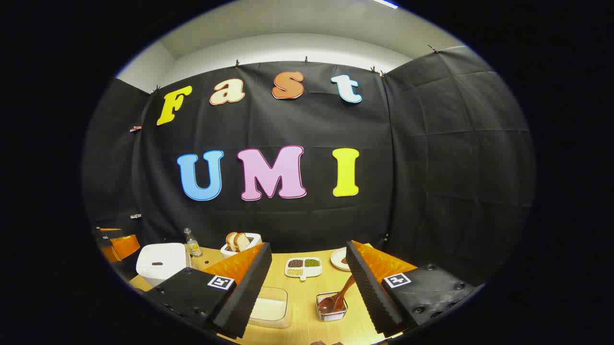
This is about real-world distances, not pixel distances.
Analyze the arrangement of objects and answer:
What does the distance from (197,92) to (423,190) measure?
5.219ft

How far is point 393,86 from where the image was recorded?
0.883 metres

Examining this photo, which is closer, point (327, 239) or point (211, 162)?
point (211, 162)

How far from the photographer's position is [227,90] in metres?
0.726

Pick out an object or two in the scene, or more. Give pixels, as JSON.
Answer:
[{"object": "worktop", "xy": [307, 296]}]

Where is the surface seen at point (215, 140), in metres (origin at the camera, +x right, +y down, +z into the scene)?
(-0.521, -0.227, 0.738)

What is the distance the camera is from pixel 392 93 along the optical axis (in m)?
0.904

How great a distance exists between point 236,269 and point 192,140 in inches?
36.30

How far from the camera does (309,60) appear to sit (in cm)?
83.2

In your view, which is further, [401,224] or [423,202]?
[401,224]

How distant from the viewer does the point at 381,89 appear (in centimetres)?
94.7

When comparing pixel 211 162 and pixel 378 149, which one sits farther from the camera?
pixel 378 149

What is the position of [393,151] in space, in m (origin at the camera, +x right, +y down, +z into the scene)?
(0.605, -0.194, 0.951)

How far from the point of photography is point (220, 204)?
75.1cm

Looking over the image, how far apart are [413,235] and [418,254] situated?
160mm

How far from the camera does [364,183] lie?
2.939 ft

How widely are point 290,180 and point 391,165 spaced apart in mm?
680

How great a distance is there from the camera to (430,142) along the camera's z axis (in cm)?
68.4
